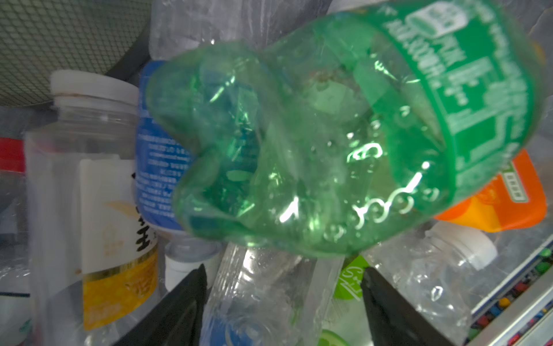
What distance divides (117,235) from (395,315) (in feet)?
0.458

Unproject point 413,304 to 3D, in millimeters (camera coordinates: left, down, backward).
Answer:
(-76, 71, -110)

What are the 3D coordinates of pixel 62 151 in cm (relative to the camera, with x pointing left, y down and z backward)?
(11.2, -0.9, -10.0)

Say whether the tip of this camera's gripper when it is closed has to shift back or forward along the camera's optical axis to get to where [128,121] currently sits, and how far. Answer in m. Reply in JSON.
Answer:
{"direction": "forward", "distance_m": 0.025}

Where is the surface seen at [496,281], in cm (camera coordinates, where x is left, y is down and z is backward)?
(-18.6, 9.0, -16.7)

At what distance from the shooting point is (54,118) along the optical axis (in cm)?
10.1

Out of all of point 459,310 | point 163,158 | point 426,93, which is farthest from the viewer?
point 459,310

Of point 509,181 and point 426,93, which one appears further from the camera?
point 509,181

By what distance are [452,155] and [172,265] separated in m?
0.132

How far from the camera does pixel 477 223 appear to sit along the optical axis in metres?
0.105

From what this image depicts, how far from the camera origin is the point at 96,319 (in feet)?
0.345

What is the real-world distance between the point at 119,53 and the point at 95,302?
13.9 centimetres

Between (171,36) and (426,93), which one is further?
(171,36)

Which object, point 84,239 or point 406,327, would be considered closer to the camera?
point 406,327

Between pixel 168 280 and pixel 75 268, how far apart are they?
46mm

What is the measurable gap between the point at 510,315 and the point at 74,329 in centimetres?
33.8

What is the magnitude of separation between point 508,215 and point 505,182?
0.055 ft

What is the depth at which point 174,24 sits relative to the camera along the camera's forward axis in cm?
9.4

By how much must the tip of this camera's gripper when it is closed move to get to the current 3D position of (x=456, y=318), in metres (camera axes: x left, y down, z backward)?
(-0.103, 0.030, -0.018)

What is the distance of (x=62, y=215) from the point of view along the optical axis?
100 mm

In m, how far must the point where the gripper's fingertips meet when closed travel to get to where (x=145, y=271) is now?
0.092

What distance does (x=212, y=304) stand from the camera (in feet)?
0.516

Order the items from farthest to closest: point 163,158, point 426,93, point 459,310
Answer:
point 459,310 > point 163,158 > point 426,93

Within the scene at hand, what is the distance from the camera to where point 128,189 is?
0.373 feet

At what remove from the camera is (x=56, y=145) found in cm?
10.0

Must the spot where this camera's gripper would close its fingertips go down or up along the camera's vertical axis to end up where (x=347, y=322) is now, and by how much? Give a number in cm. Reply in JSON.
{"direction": "down", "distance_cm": 3.5}

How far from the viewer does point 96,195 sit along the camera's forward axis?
10.2 centimetres
